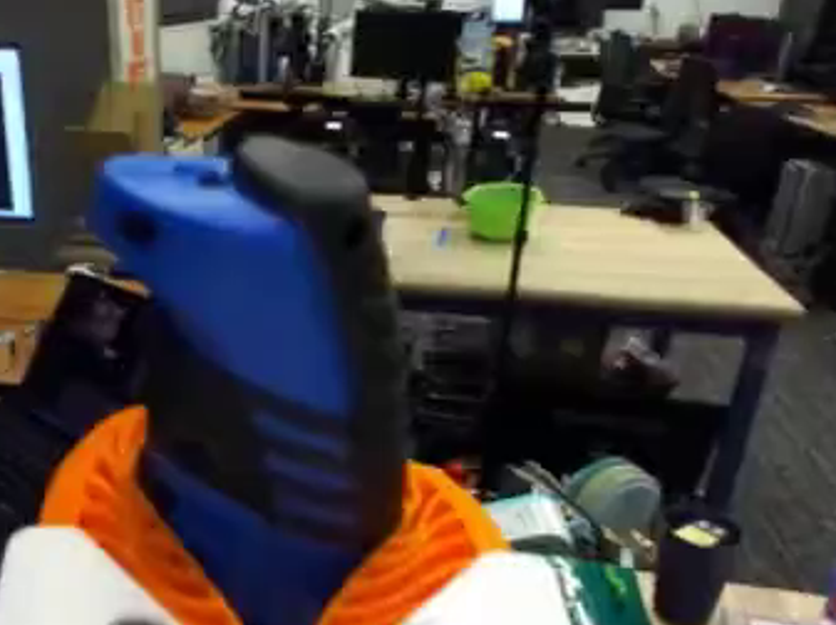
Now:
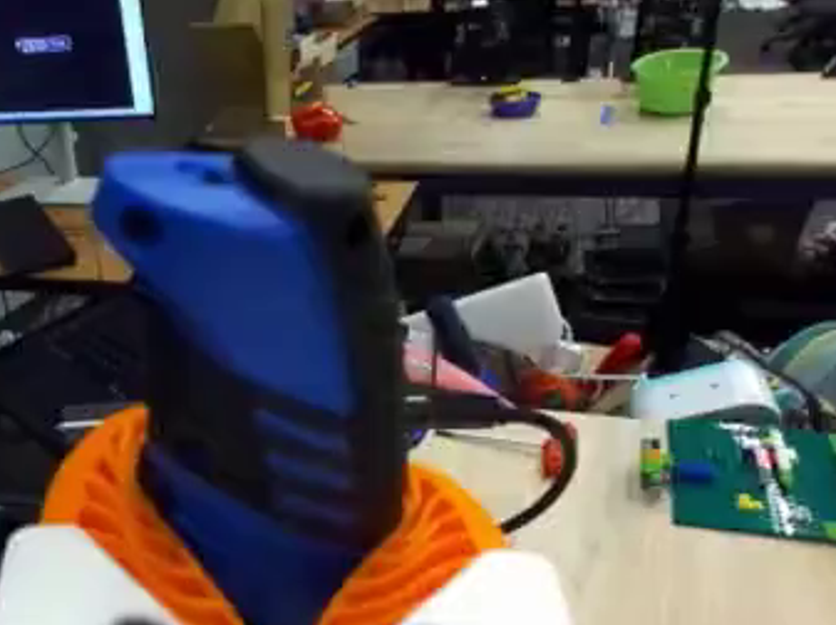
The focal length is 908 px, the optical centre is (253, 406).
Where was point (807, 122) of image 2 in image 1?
[607, 257]
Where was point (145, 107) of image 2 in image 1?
[23, 211]
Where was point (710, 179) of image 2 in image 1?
[528, 305]
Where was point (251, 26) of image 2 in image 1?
[125, 133]
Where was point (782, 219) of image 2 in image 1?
[589, 334]
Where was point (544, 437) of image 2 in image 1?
hidden
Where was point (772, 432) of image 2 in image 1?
[563, 563]
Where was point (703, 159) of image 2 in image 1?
[522, 288]
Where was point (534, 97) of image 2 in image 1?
[380, 215]
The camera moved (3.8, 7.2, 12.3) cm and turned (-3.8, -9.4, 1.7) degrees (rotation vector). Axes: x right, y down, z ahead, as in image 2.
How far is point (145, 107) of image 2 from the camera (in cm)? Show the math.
Match in image 1: (23, 211)
Lens distortion: small
Without the rotation = (23, 211) rotated by (3.8, 9.4, -1.7) degrees = (168, 158)
Parallax in y = 158 − 107 = 51 px
Pixels from centre = 158 − 406 = -248 px
Depth = (focal length × move down − pixels from centre × move ahead) / parallax = (908 × 7.2 − (-248) × 12.3) / 51 = (6537.6 − (-3050.4)) / 51 = 9588 / 51 = 188.0 cm
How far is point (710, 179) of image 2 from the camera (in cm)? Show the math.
Match in image 1: (528, 305)
Lens distortion: small
Without the rotation = (528, 305) rotated by (3.8, 9.4, -1.7) degrees = (700, 223)
Parallax in y = 223 − 179 = 44 px
Pixels from centre = 223 − 406 = -183 px
Depth = (focal length × move down − pixels from centre × move ahead) / parallax = (908 × 7.2 − (-183) × 12.3) / 44 = (6537.6 − (-2250.9)) / 44 = 8788.5 / 44 = 199.7 cm
